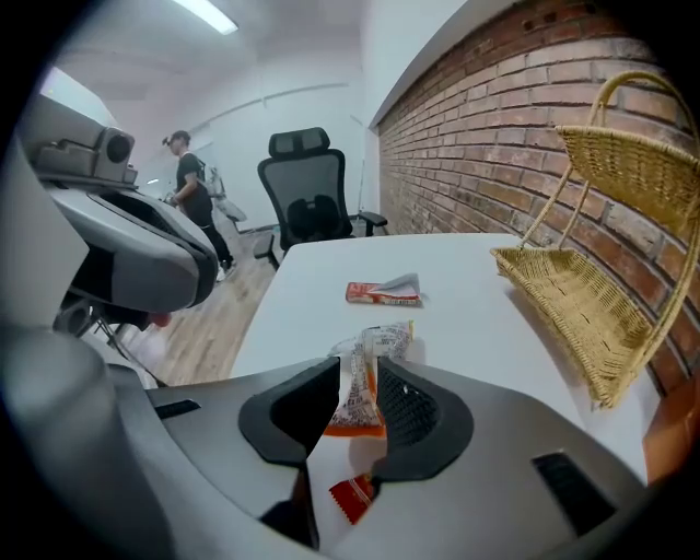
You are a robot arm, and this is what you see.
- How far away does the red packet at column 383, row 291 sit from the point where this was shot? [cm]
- Around 19.9 centimetres.
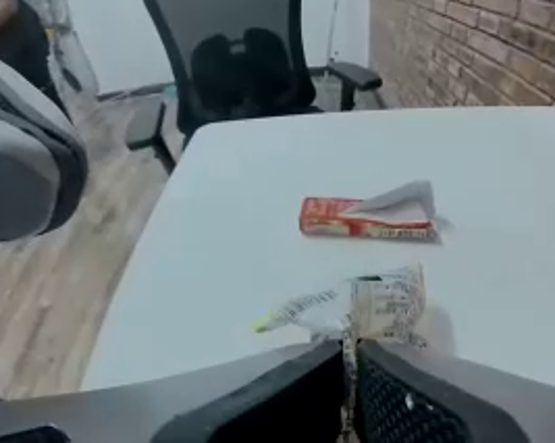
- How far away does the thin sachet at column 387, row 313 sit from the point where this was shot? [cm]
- Around 12.1 centimetres.
